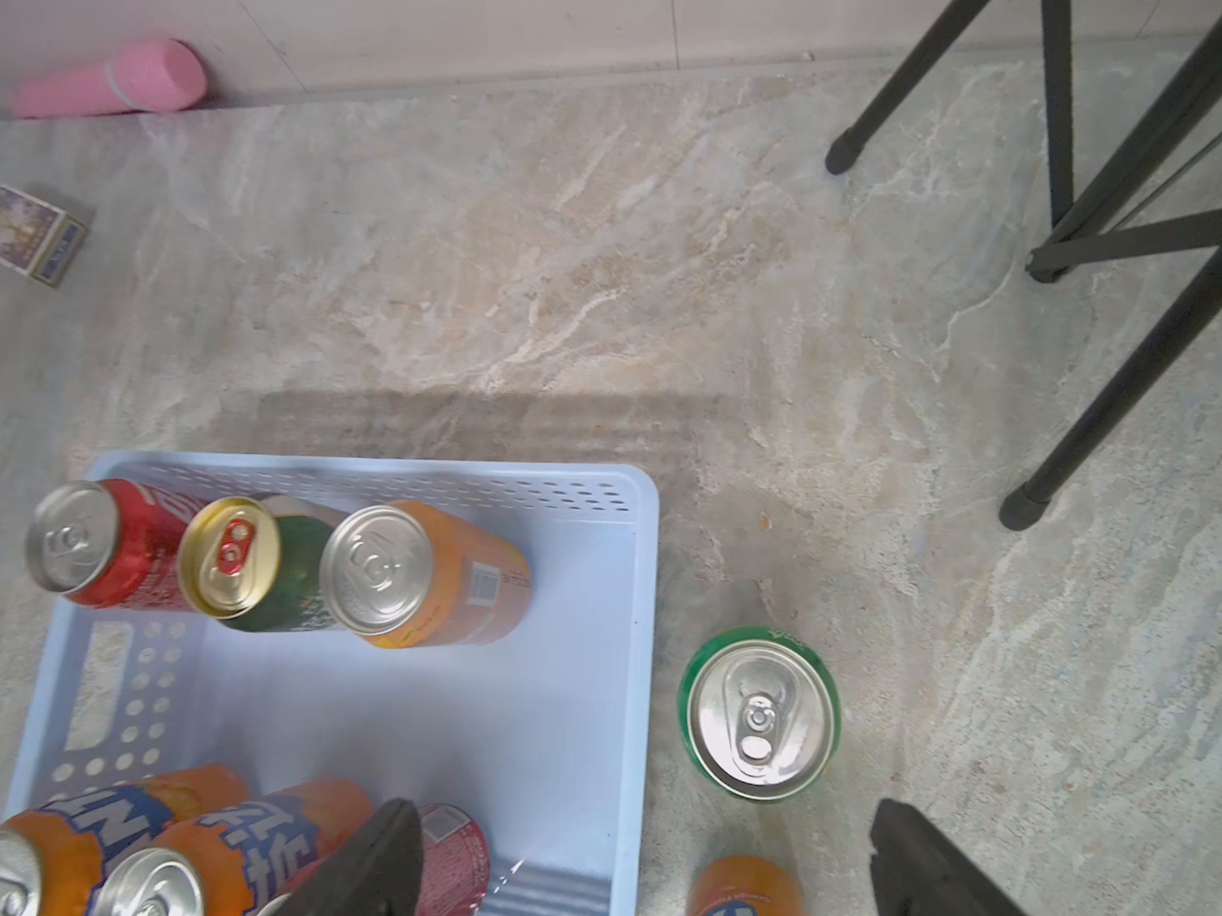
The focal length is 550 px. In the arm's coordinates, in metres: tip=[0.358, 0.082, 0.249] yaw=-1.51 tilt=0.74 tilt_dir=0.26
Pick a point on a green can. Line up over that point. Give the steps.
Green can: pixel (757, 690)
Going straight down, the gripper lands at: (704, 740)
Offset right in the image ~ 0.021 m
Offset up in the image ~ 0.018 m
Image right, in the arm's axes = (cos(yaw), sin(yaw)) = (cos(-1.51), sin(-1.51)) = (0.061, -0.998)
Image up, in the arm's axes = (-sin(yaw), cos(yaw)) = (0.998, 0.061)
Move = offset right * image right + offset up * image up = 0.021 * (0.061, -0.998) + 0.018 * (0.998, 0.061) = (0.019, -0.020) m
Target = tip + move = (0.358, 0.082) + (0.019, -0.020) = (0.377, 0.062) m
Length of the move = sqrt(0.019**2 + (-0.020)**2) = 0.028 m
Lined up before moving (within 0.02 m)? 0.028 >= 0.02, so no
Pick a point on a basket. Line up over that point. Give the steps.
Basket: pixel (508, 726)
Going straight down, the gripper lands at: (704, 740)
Offset right in the image ~ -0.129 m
Offset up in the image ~ -0.007 m, ignoring height (the point only appears above the landing spot because of the viewpoint)
Image right, in the arm's axes = (cos(yaw), sin(yaw)) = (cos(-1.51), sin(-1.51)) = (0.061, -0.998)
Image up, in the arm's axes = (-sin(yaw), cos(yaw)) = (0.998, 0.061)
Move = offset right * image right + offset up * image up = -0.129 * (0.061, -0.998) + (-0.007) * (0.998, 0.061) = (-0.015, 0.128) m
Target = tip + move = (0.358, 0.082) + (-0.015, 0.128) = (0.343, 0.210) m
Length of the move = sqrt((-0.015)**2 + 0.128**2) = 0.129 m
Lined up before moving (within 0.02 m)? 0.129 >= 0.02, so no
